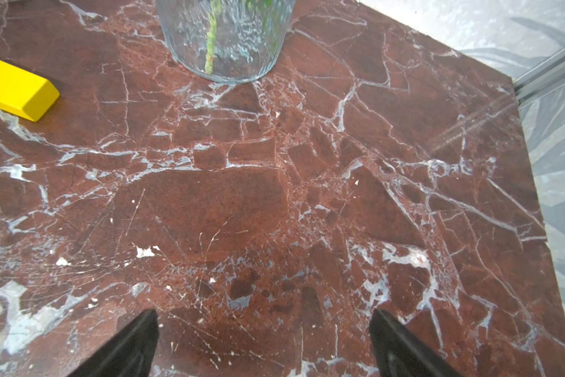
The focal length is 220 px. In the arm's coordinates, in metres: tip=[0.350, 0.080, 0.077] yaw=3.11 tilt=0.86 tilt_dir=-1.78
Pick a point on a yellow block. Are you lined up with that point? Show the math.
Yellow block: at (13, 98)
Where the gripper would land if lowered vertically: (244, 304)
Error right in the picture ≈ -0.176 m
Error up in the picture ≈ 0.128 m
Picture right, in the arm's axes = (cos(yaw), sin(yaw)) = (cos(3.11), sin(3.11)) = (-1.000, 0.032)
Picture up, in the arm's axes = (-sin(yaw), cos(yaw)) = (-0.032, -1.000)
Move = error right × picture right + error up × picture up = -0.176 × (-1.000, 0.032) + 0.128 × (-0.032, -1.000) = (0.172, -0.134) m
Goal = tip + move = (0.350, 0.080) + (0.172, -0.134) = (0.522, -0.054) m
Length of the move = √(0.172² + (-0.134)²) = 0.218 m
Lined up (within 0.02 m)? 0.218 ≥ 0.02, so no
